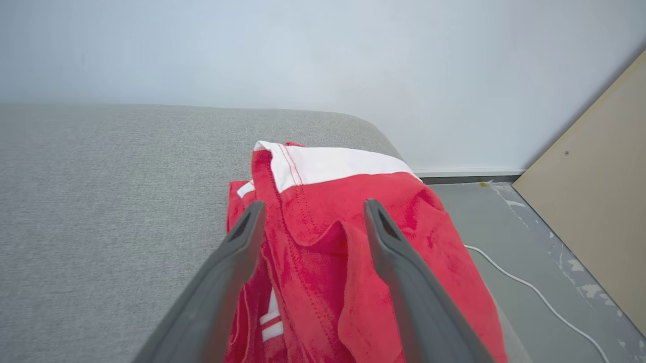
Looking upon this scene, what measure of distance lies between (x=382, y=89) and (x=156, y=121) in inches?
17.97

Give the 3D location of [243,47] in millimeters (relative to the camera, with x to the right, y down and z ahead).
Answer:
(-141, -272, 435)

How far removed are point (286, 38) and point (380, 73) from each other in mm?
211

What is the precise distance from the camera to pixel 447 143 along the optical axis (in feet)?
2.429

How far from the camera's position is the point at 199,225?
0.208 meters

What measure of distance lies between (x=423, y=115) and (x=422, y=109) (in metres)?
0.021

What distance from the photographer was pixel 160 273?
0.177m

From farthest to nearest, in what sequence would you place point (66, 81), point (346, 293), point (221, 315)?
point (66, 81) > point (346, 293) > point (221, 315)

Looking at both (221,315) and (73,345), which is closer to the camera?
(221,315)

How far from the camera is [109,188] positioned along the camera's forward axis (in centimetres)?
21.2

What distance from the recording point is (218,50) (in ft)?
1.413

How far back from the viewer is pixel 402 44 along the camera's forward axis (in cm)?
49.6

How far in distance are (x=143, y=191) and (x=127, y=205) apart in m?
0.019

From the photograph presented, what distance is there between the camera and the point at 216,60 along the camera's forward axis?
1.442 ft

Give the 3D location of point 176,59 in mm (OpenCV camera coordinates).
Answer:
(-255, -246, 423)

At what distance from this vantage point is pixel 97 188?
21.0 centimetres

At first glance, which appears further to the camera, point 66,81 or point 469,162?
point 469,162

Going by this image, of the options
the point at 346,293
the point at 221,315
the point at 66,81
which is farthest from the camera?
the point at 66,81

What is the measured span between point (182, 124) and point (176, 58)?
214 mm

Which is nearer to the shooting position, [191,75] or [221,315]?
[221,315]

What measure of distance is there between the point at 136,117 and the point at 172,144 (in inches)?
2.94

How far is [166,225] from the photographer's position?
201 millimetres

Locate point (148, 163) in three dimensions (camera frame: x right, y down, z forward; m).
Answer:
(-0.173, -0.036, 0.242)
